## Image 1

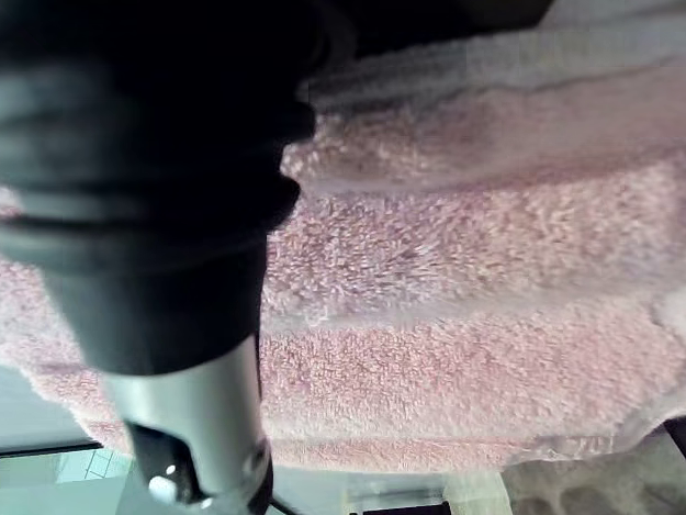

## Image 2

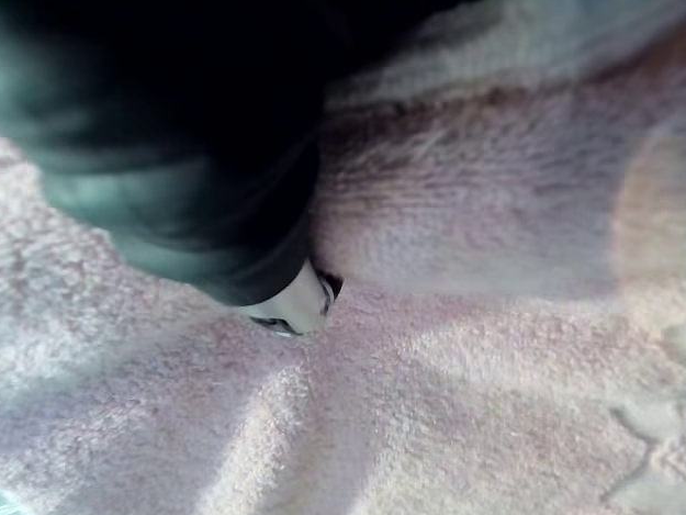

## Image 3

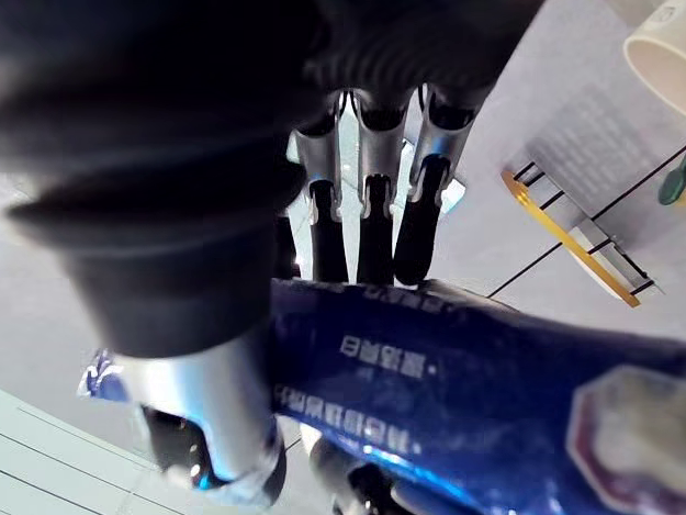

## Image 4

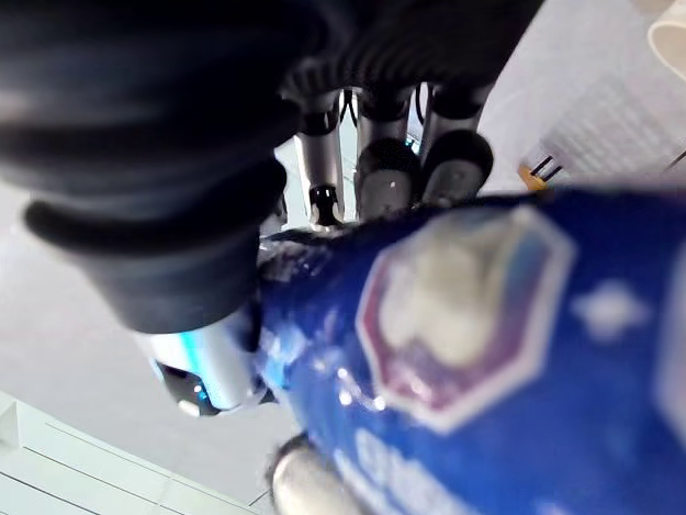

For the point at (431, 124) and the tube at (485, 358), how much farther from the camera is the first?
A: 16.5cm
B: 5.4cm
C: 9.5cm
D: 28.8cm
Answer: B: 5.4cm
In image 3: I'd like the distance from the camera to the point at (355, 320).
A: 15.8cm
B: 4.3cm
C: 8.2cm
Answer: C: 8.2cm
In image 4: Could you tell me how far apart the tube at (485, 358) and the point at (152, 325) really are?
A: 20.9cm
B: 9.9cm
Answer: B: 9.9cm
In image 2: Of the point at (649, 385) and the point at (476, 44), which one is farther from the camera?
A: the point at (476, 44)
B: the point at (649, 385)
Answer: B: the point at (649, 385)
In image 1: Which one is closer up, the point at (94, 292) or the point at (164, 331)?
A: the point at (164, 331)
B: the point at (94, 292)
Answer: A: the point at (164, 331)
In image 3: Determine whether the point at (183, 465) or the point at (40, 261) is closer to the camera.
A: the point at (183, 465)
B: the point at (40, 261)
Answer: A: the point at (183, 465)
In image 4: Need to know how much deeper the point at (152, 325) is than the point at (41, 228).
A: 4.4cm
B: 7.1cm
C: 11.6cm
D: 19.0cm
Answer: A: 4.4cm
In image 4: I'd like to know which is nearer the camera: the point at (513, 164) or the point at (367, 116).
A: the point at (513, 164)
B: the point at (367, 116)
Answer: B: the point at (367, 116)
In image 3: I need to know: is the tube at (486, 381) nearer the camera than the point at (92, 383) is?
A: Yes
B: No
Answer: A: Yes
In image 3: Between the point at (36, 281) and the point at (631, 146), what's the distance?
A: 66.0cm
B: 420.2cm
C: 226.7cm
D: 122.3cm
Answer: D: 122.3cm
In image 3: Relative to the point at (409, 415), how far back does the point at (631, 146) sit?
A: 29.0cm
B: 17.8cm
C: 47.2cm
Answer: C: 47.2cm
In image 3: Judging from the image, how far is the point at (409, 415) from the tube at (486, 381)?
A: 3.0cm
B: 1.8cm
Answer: B: 1.8cm
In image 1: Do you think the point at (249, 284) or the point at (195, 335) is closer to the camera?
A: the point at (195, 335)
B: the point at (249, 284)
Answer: A: the point at (195, 335)
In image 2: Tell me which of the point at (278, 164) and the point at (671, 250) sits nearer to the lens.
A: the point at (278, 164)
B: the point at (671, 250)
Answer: A: the point at (278, 164)
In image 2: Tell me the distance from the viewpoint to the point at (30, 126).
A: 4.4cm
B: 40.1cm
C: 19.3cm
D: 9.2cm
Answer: A: 4.4cm
